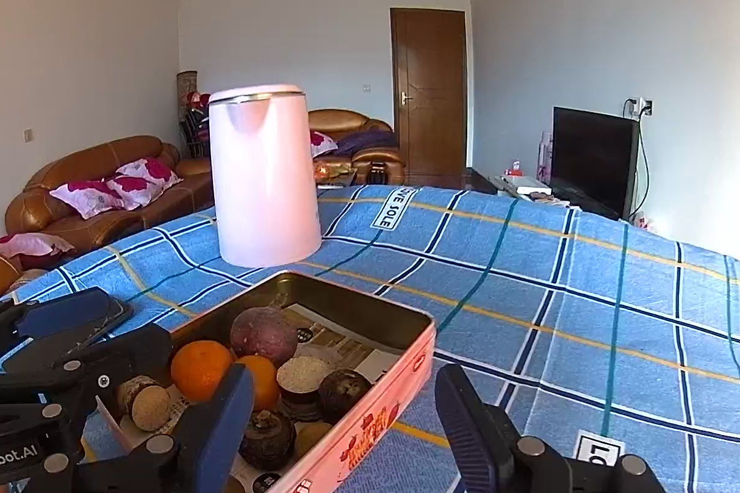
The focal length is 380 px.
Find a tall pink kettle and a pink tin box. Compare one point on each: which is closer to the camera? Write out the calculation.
Tall pink kettle: at (265, 190), depth ≈ 41.8 cm
Pink tin box: at (387, 341), depth ≈ 29.2 cm
Depths: 29.2 < 41.8
Closer: pink tin box
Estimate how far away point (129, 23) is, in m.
2.73
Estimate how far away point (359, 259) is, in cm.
45.1
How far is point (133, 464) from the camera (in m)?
0.06
